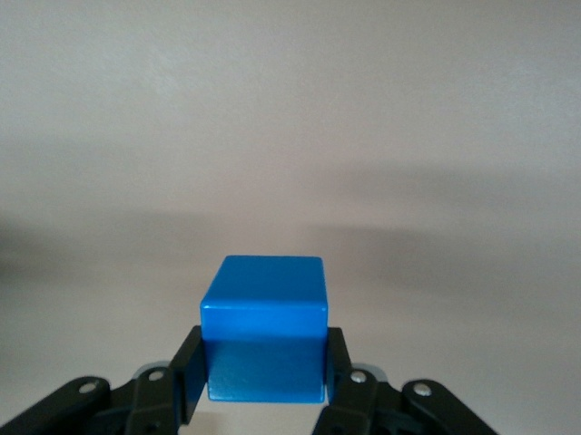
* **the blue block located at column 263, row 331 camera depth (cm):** 13.4
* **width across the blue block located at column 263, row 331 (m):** 0.049
